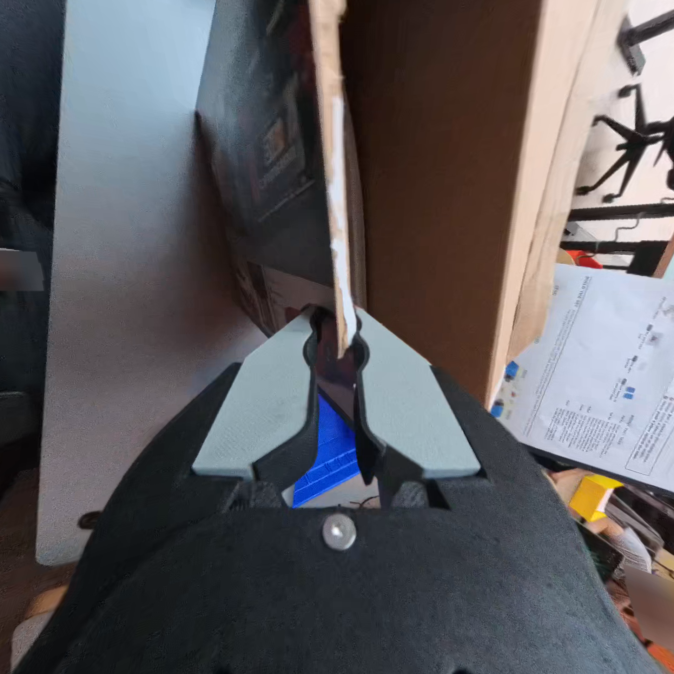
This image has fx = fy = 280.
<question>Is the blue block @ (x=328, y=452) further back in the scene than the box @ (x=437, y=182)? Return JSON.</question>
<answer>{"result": true}</answer>
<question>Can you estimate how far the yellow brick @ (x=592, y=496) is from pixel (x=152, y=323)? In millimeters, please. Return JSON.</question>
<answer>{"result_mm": 2105}</answer>
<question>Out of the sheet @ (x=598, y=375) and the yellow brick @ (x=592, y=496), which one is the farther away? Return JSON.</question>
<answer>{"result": "yellow brick"}</answer>
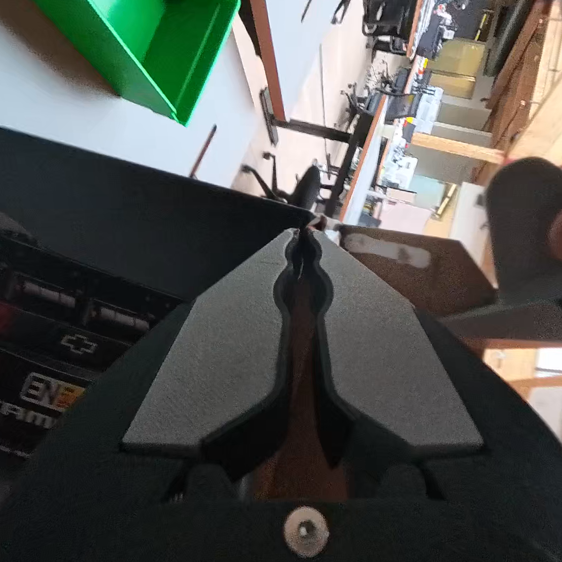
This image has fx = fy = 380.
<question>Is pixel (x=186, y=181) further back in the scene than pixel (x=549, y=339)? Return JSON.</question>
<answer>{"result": true}</answer>
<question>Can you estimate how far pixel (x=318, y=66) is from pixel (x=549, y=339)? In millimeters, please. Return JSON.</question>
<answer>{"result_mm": 4037}</answer>
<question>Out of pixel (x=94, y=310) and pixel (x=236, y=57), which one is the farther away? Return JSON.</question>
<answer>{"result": "pixel (x=236, y=57)"}</answer>
